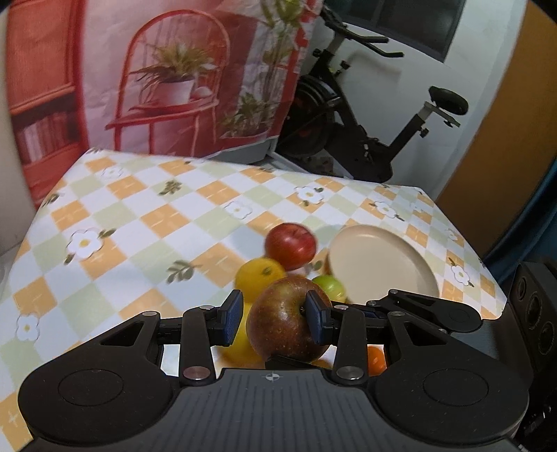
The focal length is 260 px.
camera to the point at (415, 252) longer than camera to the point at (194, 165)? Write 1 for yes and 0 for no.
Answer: 0
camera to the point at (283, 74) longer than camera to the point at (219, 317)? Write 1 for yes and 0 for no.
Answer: 1
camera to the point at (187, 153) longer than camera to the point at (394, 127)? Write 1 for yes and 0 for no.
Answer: 0
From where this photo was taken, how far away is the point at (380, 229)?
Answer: 41.8 centimeters.
